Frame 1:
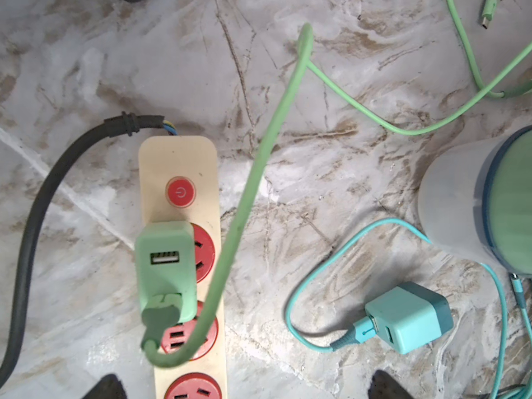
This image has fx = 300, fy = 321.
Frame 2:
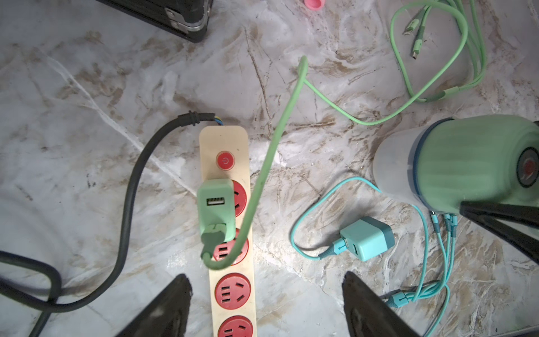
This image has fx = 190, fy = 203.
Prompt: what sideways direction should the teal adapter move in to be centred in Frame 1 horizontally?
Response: Left.

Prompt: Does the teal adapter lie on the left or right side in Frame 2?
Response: Right.

